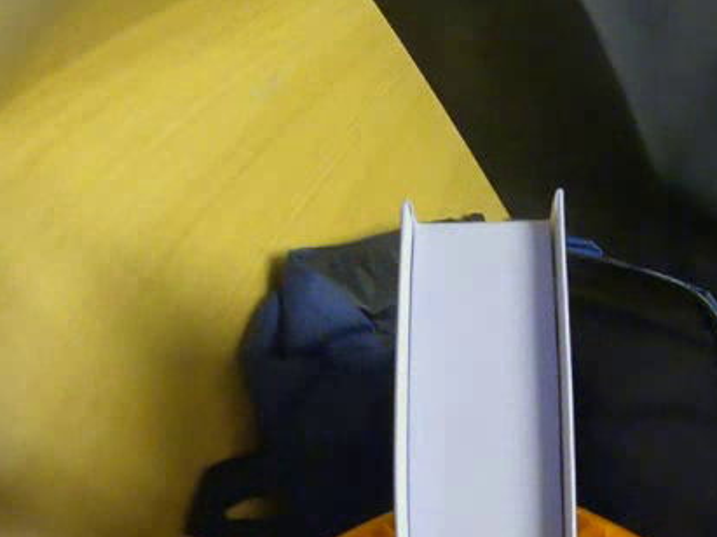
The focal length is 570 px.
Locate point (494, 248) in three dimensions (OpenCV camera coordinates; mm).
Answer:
(34, -6, 137)

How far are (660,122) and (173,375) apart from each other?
0.468 metres

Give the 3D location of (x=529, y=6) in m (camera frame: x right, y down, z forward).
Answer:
(0.135, -0.264, 0.416)

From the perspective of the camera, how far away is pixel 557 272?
0.129 m

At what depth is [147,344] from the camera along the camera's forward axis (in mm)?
248

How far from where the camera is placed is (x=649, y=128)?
45.3cm

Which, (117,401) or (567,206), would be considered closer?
(117,401)

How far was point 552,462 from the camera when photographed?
0.355ft

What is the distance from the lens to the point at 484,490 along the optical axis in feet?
0.357

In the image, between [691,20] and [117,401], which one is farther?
[691,20]

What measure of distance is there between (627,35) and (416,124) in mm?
211

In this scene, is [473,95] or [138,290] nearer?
[138,290]

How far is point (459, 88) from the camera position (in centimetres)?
50.1

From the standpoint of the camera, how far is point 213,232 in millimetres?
294

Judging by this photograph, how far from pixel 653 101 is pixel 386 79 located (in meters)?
0.246

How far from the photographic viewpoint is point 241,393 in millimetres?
282

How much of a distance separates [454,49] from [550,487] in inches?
18.46
